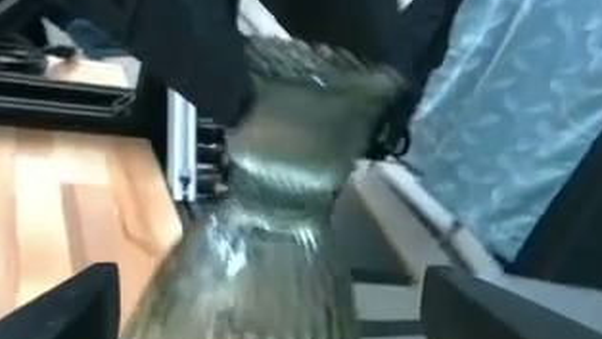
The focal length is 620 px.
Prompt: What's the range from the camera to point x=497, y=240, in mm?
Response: 2283 mm.

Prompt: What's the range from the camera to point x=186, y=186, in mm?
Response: 518 mm.

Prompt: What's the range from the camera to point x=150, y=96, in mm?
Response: 572 mm.

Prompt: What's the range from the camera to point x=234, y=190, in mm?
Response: 140 mm.

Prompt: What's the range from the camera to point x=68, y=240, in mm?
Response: 422 mm.

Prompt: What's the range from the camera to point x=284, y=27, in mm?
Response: 169 mm.

